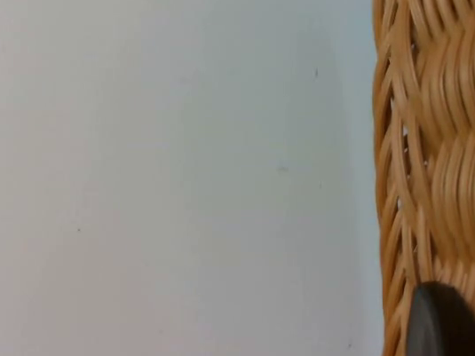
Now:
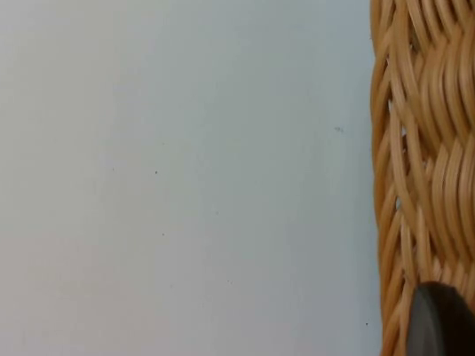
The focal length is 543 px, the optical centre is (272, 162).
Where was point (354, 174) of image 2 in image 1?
[303, 212]
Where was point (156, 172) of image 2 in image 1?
[78, 230]
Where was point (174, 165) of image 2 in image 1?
[98, 221]
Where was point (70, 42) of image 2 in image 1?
out of view
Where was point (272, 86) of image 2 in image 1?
[207, 131]
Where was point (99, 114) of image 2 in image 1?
[17, 178]
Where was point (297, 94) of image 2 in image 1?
[237, 136]
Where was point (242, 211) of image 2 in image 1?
[174, 262]
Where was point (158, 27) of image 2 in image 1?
[80, 85]
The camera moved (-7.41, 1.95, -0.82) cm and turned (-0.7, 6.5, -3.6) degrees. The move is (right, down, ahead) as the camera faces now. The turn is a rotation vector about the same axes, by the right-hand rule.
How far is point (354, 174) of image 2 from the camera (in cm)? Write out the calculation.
Match in image 1: (303, 212)
Lens distortion: small
Corrected for the turn = (303, 212) rotated by (0.7, -6.5, 3.6) degrees = (238, 205)
Shift in x = 238 - 354 = -116 px
Pixels from centre = 238 - 272 = -34 px
Depth = (focal length * move right - pixels from centre * move ahead) / shift = (543 * (-7.41) - (-34) * (-0.82)) / (-116) = (-4023.63 - 27.88) / (-116) = -4051.51 / (-116) = 34.9 cm
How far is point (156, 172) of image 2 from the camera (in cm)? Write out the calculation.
Match in image 1: (78, 230)
Lens distortion: small
Corrected for the turn = (78, 230) rotated by (0.7, -6.5, 3.6) degrees = (2, 212)
Shift in x = 2 - 156 = -154 px
Pixels from centre = 2 - 272 = -270 px
Depth = (focal length * move right - pixels from centre * move ahead) / shift = (543 * (-7.41) - (-270) * (-0.82)) / (-154) = (-4023.63 - 221.4) / (-154) = -4245.03 / (-154) = 27.6 cm
